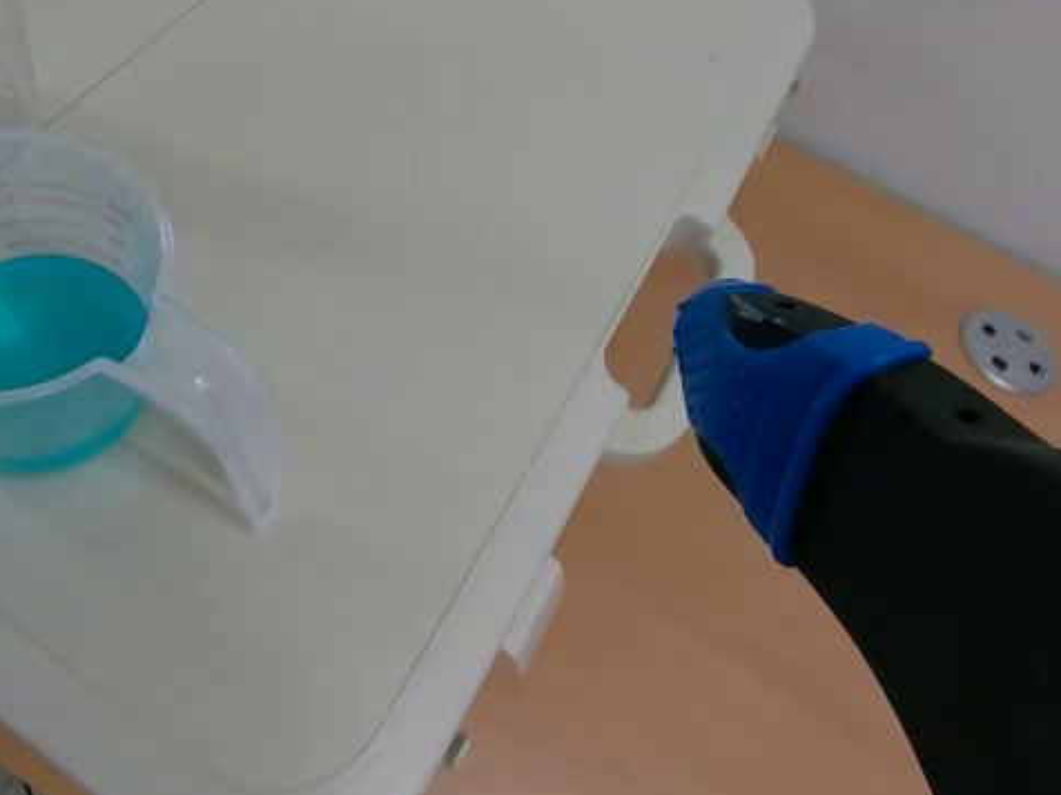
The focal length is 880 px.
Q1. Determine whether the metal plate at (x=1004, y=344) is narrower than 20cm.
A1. yes

